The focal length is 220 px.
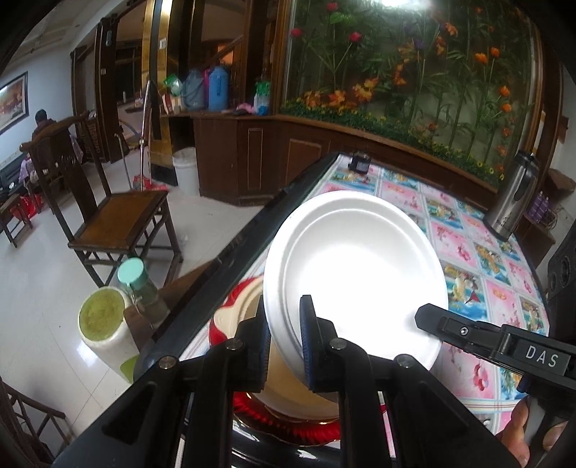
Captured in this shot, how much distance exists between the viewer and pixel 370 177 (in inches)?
24.21

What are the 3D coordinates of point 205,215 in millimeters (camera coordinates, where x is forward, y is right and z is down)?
(1605, -607, -215)

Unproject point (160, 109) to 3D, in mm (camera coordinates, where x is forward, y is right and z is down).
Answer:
(1418, -1072, -1154)

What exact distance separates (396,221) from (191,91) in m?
1.77

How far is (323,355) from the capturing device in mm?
75

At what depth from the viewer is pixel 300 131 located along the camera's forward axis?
1321mm

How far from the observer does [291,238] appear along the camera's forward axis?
0.396ft

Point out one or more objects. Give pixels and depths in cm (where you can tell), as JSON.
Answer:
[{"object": "cream plate", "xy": [238, 317]}, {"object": "wooden chair", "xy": [119, 216], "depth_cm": 77.5}, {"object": "white plate", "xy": [360, 274], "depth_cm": 15.1}, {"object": "green-capped bottle", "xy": [140, 284], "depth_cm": 35.8}, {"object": "white cylinder", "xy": [104, 331], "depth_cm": 50.3}, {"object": "steel flask", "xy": [515, 194]}]

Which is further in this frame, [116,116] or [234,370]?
[116,116]

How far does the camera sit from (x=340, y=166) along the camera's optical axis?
2.111ft

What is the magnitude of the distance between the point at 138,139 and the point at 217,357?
4194 mm

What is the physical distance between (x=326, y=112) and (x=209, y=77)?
0.87 meters

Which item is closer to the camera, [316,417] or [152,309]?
[316,417]

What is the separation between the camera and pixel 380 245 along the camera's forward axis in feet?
0.49

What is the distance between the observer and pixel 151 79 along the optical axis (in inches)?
50.85

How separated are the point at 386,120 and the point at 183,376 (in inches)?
59.51

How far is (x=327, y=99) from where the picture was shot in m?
1.17

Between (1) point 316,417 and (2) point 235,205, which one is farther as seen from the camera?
(2) point 235,205
